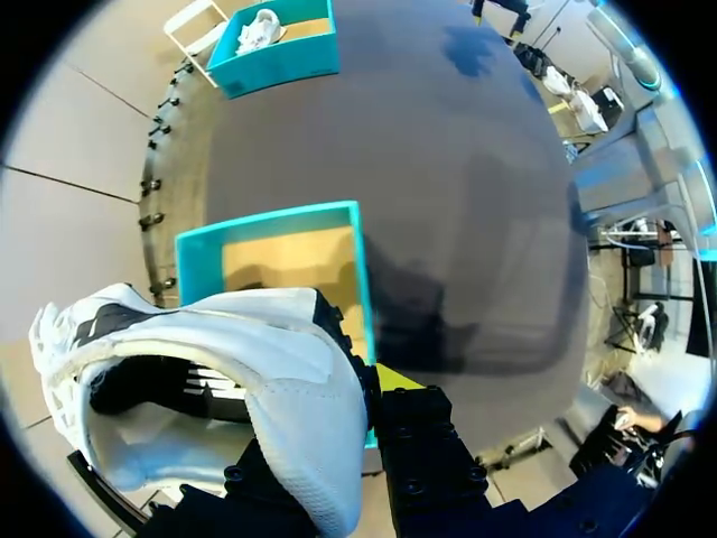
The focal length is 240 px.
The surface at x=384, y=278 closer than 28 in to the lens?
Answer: Yes
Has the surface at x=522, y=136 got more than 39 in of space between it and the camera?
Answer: No
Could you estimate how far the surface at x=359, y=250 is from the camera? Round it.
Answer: In this image, the depth of the surface at x=359, y=250 is roughly 12 in.
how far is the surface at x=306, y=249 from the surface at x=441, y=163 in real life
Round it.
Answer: The Euclidean distance from the surface at x=441, y=163 to the surface at x=306, y=249 measures 13 in.
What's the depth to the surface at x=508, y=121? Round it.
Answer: Judging by eye, the surface at x=508, y=121 is 17 in from the camera.
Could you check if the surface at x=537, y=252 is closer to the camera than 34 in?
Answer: Yes
